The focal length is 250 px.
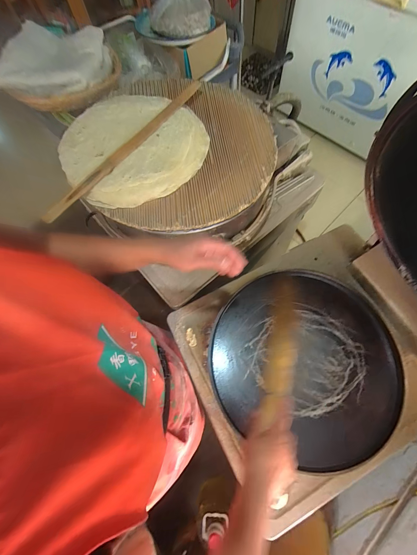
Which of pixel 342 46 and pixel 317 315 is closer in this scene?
pixel 317 315

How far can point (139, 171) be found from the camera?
0.686m

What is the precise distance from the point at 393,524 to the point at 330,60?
236.0 centimetres

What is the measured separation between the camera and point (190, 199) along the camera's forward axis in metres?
0.697

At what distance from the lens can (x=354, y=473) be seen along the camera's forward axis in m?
0.600

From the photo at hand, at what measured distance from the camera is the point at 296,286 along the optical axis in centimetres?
78.8

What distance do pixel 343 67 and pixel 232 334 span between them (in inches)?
77.83

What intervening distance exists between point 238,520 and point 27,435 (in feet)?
1.056

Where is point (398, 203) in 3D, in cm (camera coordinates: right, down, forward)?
(43.2, -16.7, 53.9)

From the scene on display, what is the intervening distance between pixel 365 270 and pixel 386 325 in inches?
6.96

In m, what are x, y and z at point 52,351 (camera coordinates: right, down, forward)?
(-0.143, 0.068, 0.232)

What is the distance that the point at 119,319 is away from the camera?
33.2 cm

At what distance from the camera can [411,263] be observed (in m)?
0.603

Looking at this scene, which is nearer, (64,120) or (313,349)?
(313,349)

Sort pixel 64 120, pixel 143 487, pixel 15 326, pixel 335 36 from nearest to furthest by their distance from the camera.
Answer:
pixel 15 326 → pixel 143 487 → pixel 64 120 → pixel 335 36

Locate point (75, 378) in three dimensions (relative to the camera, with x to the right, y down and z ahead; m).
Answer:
(-0.123, 0.094, 0.233)

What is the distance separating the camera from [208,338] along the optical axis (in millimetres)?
783

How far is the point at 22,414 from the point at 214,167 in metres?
0.721

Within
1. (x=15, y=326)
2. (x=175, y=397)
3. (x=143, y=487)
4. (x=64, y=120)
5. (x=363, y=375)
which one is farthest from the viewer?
(x=64, y=120)

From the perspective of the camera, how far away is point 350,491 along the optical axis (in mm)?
856

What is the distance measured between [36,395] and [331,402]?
70.3 cm

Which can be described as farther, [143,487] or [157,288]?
[157,288]

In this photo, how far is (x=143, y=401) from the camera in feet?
0.894
